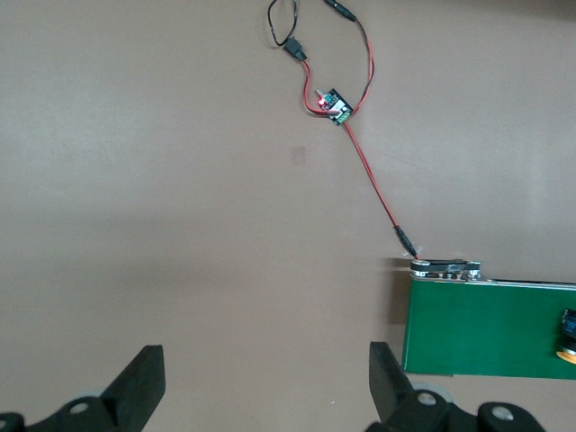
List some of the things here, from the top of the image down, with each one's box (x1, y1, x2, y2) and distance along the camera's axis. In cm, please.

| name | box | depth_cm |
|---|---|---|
| small green circuit board | [319, 89, 352, 126] | 54.7 |
| green box | [402, 272, 576, 379] | 53.7 |

